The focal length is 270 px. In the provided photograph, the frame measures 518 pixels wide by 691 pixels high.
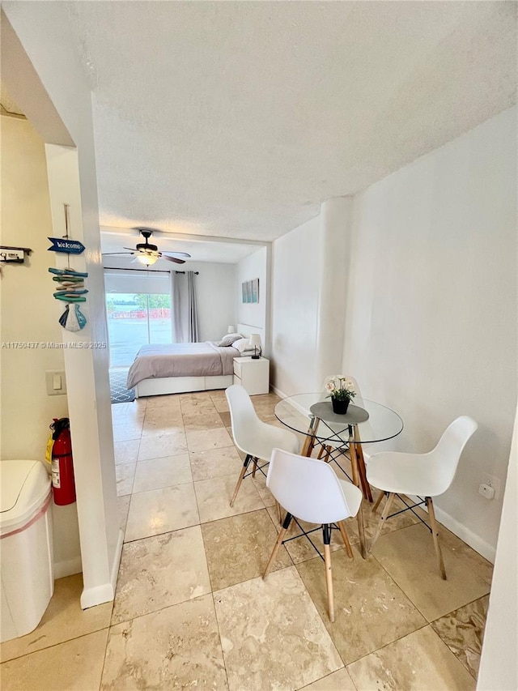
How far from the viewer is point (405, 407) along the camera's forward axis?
2148mm

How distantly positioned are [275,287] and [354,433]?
319 cm

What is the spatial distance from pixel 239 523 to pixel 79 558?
0.94m

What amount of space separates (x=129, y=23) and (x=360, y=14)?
89cm

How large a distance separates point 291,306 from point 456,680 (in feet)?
11.4

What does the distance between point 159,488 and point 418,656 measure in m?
1.84

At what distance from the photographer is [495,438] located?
5.12 ft

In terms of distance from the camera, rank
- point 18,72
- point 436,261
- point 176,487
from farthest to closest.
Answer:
1. point 176,487
2. point 436,261
3. point 18,72

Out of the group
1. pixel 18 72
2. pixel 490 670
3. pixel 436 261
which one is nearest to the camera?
pixel 18 72

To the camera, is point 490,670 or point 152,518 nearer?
point 490,670

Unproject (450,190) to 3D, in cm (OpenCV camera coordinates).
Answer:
(126, -102, 176)

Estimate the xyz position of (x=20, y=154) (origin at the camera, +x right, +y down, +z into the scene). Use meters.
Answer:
(-1.08, -0.86, 1.21)

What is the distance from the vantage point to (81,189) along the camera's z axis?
1147mm

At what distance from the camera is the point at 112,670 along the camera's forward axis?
3.60 ft

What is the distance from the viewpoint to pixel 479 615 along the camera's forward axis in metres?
1.31

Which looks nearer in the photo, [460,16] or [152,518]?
[460,16]

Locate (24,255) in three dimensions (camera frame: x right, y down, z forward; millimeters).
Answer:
(-1097, -421, 1253)

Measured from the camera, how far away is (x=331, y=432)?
6.04 feet

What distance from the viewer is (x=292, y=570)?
5.01ft

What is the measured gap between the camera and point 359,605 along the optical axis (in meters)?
1.35

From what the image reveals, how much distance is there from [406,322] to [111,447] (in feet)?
7.35

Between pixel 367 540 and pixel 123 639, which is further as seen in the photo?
pixel 367 540

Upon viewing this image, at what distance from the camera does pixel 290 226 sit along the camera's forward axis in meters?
3.67
